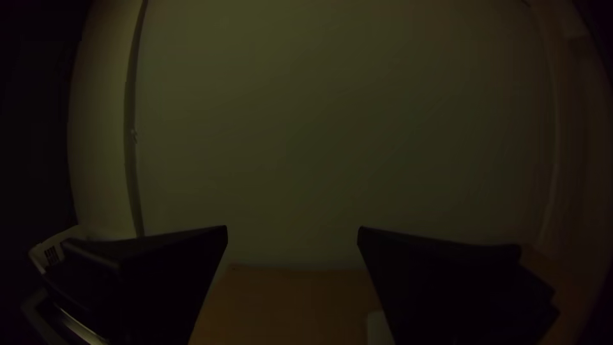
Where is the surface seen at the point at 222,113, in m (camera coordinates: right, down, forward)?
(-0.193, -0.171, 0.573)

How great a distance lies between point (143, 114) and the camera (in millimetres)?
594

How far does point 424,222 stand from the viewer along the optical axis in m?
0.582

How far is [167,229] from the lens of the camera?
0.650 m

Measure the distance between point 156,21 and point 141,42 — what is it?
9.1 centimetres

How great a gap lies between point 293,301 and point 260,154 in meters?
0.383

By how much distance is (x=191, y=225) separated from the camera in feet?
2.081

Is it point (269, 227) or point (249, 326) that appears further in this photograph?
point (269, 227)

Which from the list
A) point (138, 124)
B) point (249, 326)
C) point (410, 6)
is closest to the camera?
point (249, 326)

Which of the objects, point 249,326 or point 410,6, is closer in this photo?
point 249,326

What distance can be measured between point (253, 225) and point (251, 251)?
0.283 feet

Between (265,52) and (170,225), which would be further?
(170,225)

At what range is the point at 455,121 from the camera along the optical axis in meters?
0.518

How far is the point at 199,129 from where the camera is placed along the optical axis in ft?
1.919

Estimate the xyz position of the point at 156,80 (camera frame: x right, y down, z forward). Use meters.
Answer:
(-0.439, -0.305, 0.568)

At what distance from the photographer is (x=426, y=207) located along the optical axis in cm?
57.4

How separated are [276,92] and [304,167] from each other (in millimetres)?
214

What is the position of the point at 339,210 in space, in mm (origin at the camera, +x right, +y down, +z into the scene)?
(128, 98, 595)

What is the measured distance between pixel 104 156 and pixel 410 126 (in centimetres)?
109.6

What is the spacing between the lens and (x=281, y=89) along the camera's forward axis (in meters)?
0.552

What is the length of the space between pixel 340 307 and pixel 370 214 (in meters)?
0.273

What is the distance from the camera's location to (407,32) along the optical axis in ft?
1.564

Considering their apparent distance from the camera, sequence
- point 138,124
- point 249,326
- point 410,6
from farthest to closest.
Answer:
1. point 138,124
2. point 410,6
3. point 249,326
